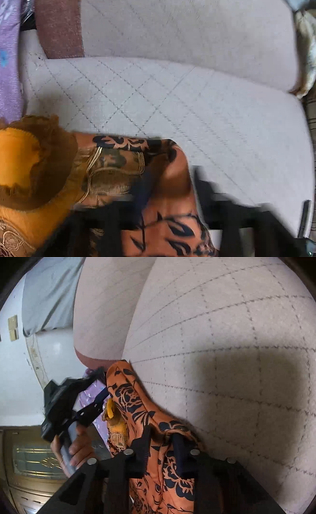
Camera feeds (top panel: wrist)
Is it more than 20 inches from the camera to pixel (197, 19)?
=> no
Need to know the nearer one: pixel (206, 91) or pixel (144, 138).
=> pixel (144, 138)
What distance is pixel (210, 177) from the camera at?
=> 7.2 inches
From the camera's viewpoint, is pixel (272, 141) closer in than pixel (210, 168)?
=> no
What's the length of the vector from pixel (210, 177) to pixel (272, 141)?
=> 7.3 inches
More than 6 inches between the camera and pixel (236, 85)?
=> yes
